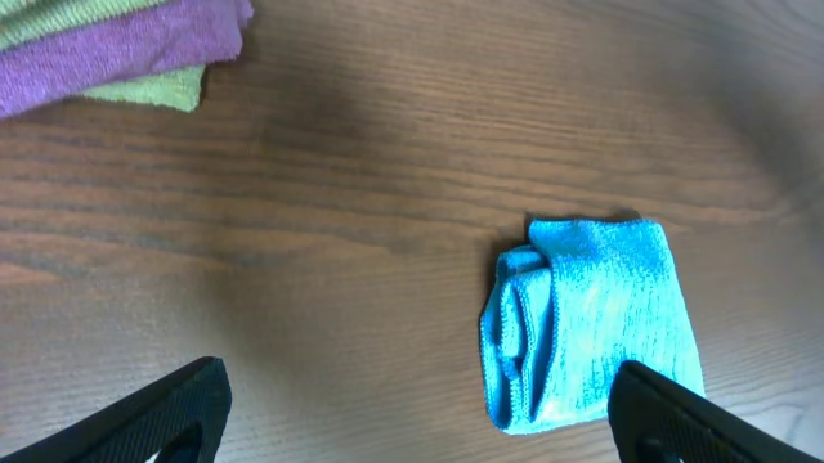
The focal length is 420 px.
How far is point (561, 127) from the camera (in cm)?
32.7
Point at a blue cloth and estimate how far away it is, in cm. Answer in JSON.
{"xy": [585, 313], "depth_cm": 26.1}
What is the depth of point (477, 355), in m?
0.27
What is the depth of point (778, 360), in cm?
38.9
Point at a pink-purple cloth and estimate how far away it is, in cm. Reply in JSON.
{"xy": [182, 34], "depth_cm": 16.8}
